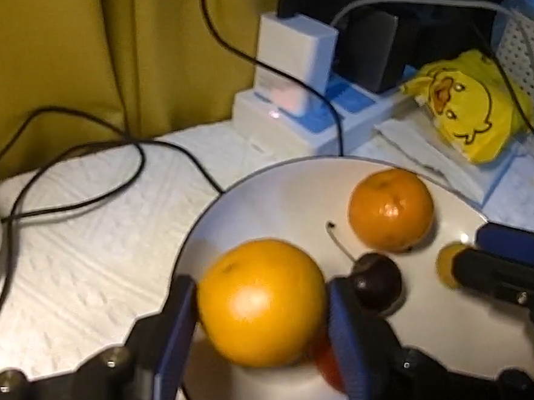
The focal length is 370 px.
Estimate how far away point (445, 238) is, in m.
0.19
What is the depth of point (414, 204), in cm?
16.5
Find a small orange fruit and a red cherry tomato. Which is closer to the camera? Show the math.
Small orange fruit: pixel (390, 206), depth ≈ 16.6 cm
Red cherry tomato: pixel (323, 357), depth ≈ 12.6 cm
Comparison: 12.6 < 16.6
Closer: red cherry tomato
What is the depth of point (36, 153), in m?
0.21
